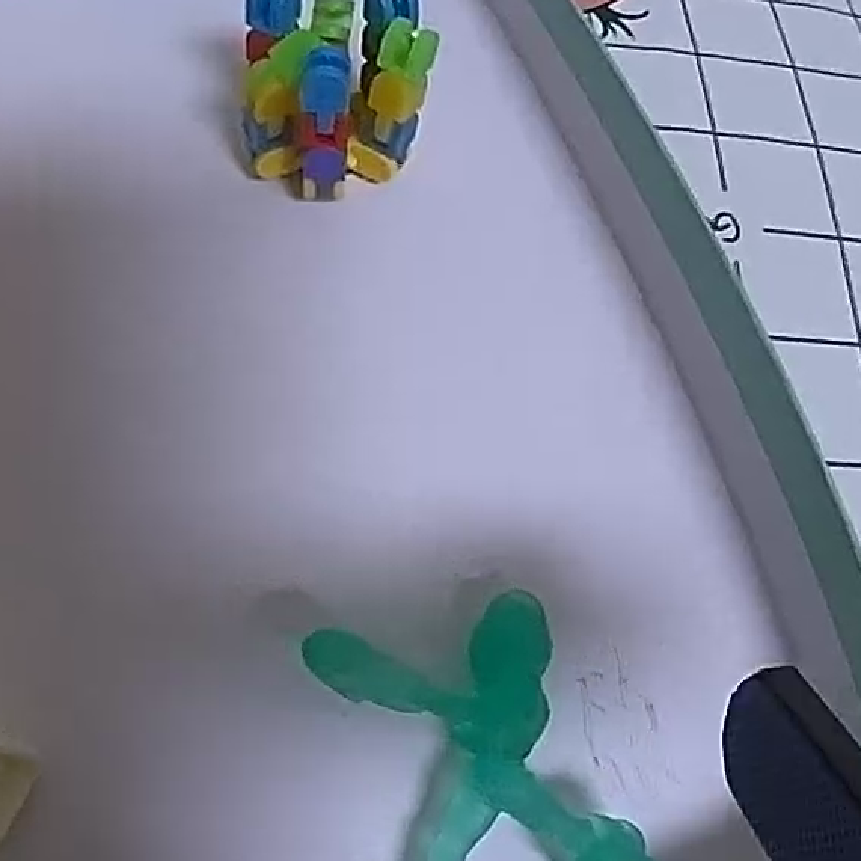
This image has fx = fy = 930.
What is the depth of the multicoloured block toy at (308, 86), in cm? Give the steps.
Real size ≈ 3.6 cm
Endpoints: (243, 84), (423, 91)
Size in pixels = √((423 − 243)² + (91 − 84)²) = 180 px
Depth = focal length × real size / size in pixels = 930 × 3.6 / 180 = 18.6 cm
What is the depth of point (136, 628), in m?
0.165
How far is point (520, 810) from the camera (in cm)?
14.3
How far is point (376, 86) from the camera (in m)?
0.179
